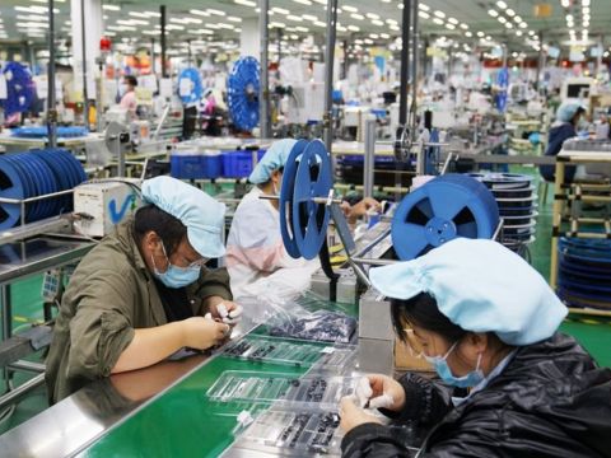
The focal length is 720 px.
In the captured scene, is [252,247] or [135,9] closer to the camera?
[252,247]

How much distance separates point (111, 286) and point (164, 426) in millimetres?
471

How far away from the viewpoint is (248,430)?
1.66m

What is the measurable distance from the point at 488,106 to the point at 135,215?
1151cm

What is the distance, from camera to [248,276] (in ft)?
11.5

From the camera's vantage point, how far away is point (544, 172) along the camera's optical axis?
8414mm

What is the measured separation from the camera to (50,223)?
3.56 metres

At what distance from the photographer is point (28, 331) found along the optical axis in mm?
3475

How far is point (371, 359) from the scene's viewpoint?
2.01 metres

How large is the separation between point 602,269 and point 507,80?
13.5 m

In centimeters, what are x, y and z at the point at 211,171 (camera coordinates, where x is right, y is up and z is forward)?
(-79, 49, 610)

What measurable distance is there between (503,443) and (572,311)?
15.0ft

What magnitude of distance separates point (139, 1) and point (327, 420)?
15545 mm

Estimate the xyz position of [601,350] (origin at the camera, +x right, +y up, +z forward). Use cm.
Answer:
(193, -80, 480)

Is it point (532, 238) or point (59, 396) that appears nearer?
point (59, 396)

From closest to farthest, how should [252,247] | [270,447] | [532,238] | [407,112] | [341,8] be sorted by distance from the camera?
[270,447]
[252,247]
[532,238]
[407,112]
[341,8]

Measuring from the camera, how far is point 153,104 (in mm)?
11145

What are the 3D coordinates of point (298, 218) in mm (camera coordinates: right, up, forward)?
(-21, 32, 2139)

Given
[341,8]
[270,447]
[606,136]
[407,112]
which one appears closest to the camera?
[270,447]

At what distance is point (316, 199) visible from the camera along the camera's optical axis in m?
2.22

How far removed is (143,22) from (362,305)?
20.1 m

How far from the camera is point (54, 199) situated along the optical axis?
369cm

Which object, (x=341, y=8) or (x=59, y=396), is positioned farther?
(x=341, y=8)
